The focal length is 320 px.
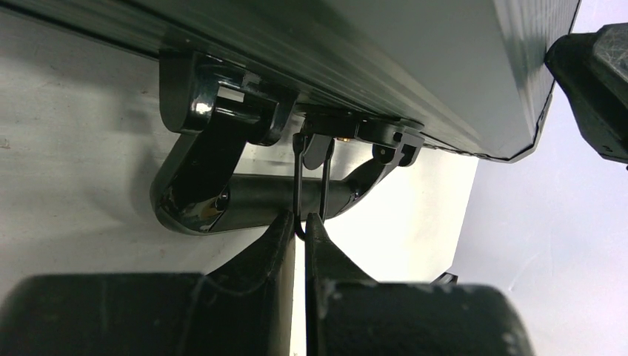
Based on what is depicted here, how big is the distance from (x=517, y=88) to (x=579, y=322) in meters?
0.638

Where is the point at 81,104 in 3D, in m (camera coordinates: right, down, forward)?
(-0.068, -0.023, 0.093)

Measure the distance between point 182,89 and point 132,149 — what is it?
5.2 cm

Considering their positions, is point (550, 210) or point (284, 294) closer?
point (284, 294)

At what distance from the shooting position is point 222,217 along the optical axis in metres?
0.111

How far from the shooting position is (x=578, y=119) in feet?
0.532

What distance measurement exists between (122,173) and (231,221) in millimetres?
40

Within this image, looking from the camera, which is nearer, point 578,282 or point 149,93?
point 149,93

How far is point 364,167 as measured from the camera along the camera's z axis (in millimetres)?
182

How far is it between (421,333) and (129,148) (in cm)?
10.8

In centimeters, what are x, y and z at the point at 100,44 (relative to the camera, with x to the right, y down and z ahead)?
(-6.3, -4.0, 9.3)

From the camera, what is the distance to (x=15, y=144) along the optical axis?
0.084 m

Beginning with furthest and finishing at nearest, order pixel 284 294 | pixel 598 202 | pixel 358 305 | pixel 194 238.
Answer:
pixel 598 202 → pixel 194 238 → pixel 284 294 → pixel 358 305

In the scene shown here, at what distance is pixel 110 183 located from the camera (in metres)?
0.105

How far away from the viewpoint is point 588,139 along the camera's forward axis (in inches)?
6.70

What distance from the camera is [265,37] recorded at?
0.051 meters

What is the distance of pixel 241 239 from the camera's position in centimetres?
15.7
